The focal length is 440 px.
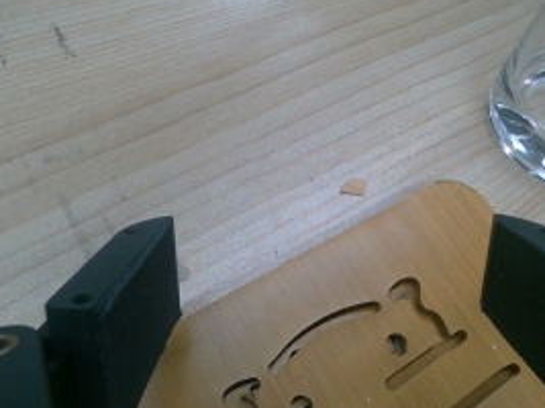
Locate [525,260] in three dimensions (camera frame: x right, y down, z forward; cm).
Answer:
(4.8, 1.1, 8.1)

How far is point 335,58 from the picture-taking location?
177 mm

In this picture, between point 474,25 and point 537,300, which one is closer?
point 537,300

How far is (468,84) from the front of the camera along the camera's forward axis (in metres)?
0.178

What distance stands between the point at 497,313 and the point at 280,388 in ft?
0.186

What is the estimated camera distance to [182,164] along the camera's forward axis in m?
0.148

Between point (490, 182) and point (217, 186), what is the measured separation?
0.098m

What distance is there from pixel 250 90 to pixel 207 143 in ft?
0.093

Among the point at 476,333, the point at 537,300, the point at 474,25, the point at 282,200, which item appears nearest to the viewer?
the point at 537,300

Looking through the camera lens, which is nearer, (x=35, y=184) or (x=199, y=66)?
(x=35, y=184)

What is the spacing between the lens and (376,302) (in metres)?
0.127

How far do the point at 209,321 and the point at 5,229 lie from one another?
0.067 meters

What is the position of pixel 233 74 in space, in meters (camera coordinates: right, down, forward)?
(-0.014, -0.048, 0.167)

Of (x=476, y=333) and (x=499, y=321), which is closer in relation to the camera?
(x=499, y=321)

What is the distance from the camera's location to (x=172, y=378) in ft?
0.371

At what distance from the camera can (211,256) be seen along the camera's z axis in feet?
0.443

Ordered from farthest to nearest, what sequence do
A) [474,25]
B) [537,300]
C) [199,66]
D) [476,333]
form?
1. [474,25]
2. [199,66]
3. [476,333]
4. [537,300]

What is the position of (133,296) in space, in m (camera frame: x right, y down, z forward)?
(-0.023, 0.015, 0.073)

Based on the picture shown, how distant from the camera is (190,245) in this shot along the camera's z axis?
0.446 ft

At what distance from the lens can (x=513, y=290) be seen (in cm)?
8.5

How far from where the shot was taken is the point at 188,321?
120 millimetres

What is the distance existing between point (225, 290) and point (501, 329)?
0.243ft
